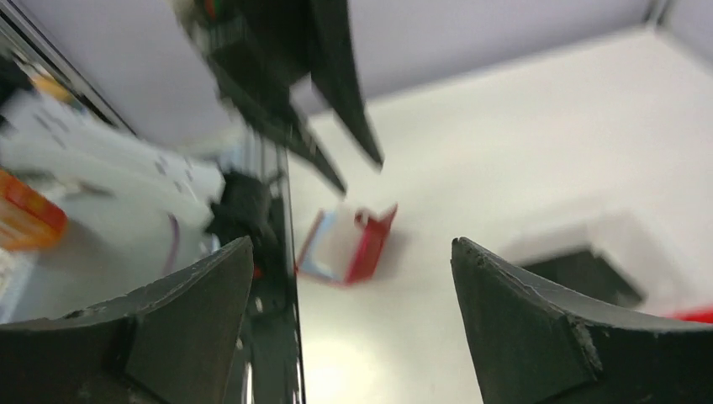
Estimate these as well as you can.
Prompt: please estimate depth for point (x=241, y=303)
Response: Looking through the camera, point (x=241, y=303) is about 14 cm away.

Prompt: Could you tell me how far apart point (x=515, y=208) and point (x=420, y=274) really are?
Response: A straight line from point (x=515, y=208) to point (x=420, y=274) would be 16 cm long.

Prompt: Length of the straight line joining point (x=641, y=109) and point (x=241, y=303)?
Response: The distance from point (x=641, y=109) to point (x=241, y=303) is 66 cm.

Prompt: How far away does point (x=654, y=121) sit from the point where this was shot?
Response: Point (x=654, y=121) lies at roughly 54 cm from the camera.

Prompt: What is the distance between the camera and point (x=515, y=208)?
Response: The estimated depth of point (x=515, y=208) from the camera is 50 cm.

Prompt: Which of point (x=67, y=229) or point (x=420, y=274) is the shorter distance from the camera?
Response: Measured from the camera, the closer of point (x=67, y=229) and point (x=420, y=274) is point (x=420, y=274).

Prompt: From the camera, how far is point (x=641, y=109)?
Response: The distance between the camera and point (x=641, y=109) comes out to 55 cm.

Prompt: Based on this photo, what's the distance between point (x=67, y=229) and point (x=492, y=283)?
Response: Point (x=67, y=229) and point (x=492, y=283) are 79 cm apart.

